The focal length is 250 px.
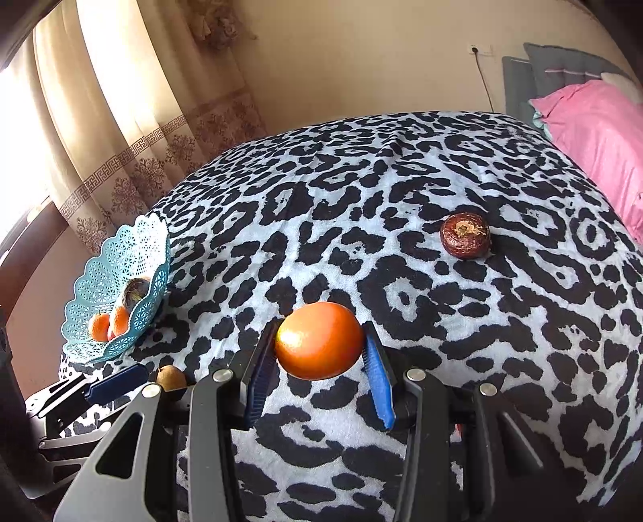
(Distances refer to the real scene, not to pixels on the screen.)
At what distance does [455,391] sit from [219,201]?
14.55 inches

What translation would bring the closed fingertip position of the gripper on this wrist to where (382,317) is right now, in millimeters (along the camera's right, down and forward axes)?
(42, -1, 33)

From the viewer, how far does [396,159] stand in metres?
0.284

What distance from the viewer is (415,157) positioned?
0.279m

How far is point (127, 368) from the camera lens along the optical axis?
13.2cm

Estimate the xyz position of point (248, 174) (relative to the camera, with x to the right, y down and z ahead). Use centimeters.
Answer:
(-11.8, -15.1, 38.3)

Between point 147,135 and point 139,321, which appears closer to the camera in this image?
point 139,321

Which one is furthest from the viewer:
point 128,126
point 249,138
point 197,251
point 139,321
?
point 249,138

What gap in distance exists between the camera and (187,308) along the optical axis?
0.724 feet

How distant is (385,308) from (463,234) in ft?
0.267

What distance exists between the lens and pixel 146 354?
0.636 ft

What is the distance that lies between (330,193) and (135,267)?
0.973 ft

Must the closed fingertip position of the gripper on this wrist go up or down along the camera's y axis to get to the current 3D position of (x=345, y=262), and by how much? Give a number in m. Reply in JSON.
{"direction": "up", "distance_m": 0.039}

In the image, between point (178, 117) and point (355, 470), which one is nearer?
point (355, 470)

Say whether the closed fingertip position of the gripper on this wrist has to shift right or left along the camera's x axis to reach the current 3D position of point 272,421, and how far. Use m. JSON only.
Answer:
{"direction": "left", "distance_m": 0.031}

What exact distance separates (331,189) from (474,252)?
0.569 feet

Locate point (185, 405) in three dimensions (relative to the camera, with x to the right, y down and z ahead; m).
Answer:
(-0.046, 0.048, 0.066)

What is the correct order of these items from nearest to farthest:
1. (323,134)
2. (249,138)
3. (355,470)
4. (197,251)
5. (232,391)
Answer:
(232,391) → (355,470) → (197,251) → (323,134) → (249,138)

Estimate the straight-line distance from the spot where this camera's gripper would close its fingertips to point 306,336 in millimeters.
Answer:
29

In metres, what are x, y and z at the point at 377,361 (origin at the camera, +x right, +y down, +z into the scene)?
(0.022, 0.037, 0.089)

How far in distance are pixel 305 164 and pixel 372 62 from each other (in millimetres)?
1359

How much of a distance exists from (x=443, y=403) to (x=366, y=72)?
1.666 m

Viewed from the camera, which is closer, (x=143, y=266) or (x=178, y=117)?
(x=143, y=266)

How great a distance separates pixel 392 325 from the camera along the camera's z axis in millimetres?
156

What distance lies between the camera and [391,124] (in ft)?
1.241

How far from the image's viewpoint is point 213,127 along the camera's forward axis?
43.98 inches

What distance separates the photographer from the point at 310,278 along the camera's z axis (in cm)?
20.3
